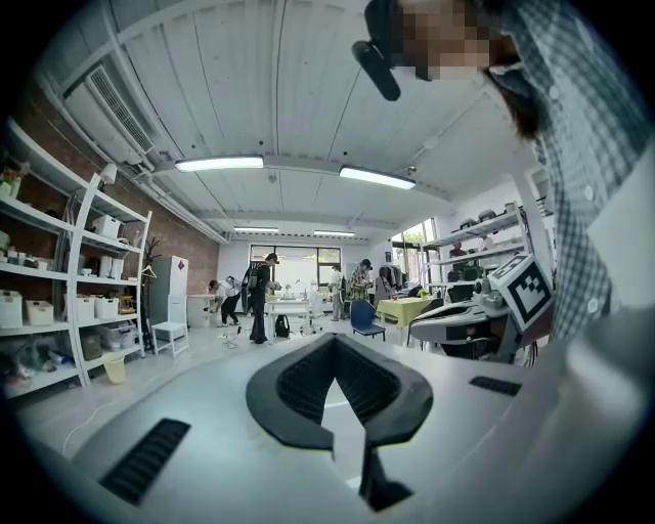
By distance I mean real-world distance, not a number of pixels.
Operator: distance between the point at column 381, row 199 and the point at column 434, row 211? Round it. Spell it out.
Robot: one hundred sixty-one centimetres
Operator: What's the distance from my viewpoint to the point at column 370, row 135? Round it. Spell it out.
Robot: one hundred sixty-two centimetres
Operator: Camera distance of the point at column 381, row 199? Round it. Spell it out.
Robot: three hundred twenty centimetres
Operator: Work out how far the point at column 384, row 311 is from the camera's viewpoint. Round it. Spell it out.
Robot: two hundred sixty-two centimetres
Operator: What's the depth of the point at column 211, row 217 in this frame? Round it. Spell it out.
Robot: three hundred twenty-nine centimetres
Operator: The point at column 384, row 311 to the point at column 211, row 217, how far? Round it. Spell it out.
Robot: four hundred fifty-three centimetres
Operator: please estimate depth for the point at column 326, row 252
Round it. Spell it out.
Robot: five hundred eighty centimetres
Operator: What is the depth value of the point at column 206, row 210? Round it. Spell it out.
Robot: three hundred twenty-five centimetres
